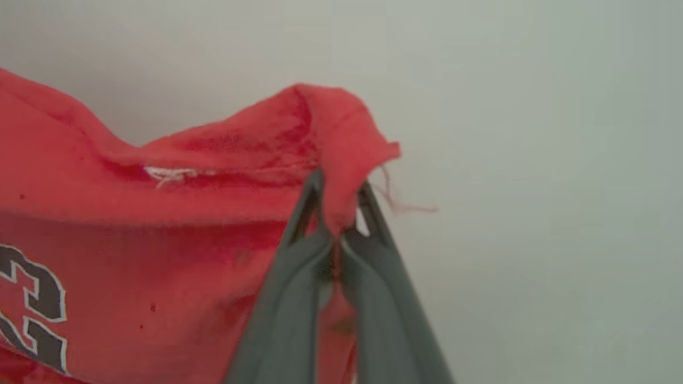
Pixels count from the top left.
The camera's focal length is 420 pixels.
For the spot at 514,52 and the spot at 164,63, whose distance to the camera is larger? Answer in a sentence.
That would be the spot at 164,63.
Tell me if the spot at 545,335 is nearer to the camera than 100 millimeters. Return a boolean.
false
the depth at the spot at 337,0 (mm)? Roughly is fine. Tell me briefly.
Maybe 223 millimeters.
